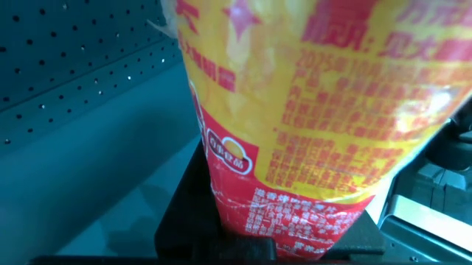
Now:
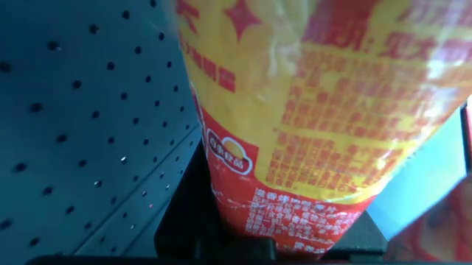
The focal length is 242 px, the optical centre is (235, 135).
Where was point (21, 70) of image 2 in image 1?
out of view
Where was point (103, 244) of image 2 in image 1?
[96, 84]
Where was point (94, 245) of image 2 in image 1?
[91, 81]
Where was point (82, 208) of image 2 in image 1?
[90, 51]
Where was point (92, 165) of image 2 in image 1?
[99, 26]
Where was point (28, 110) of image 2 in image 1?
out of view
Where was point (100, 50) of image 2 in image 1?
out of view
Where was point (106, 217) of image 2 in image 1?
[101, 66]
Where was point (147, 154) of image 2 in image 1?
[131, 38]
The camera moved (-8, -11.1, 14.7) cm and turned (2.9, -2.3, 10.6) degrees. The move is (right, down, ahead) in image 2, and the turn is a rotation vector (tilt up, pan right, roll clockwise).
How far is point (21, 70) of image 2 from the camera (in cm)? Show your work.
In image 1: out of view, so can't triangulate
Depth ≈ 11.7 cm
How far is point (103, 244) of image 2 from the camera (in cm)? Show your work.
In image 1: (96, 84)
Lens distortion: small
With the camera's turn undone = (96, 84) rotated by (-2.9, 2.3, -10.6) degrees = (104, 122)
Shift in y = 122 − 244 = -122 px
Pixels from centre = 122 − 135 = -13 px
Depth = (focal length × move down − pixels from centre × move ahead) / shift = (242 × (-11.1) − (-13) × 14.7) / (-122) = (-2686.2 − (-191.1)) / (-122) = -2495.1 / (-122) = 20.5 cm
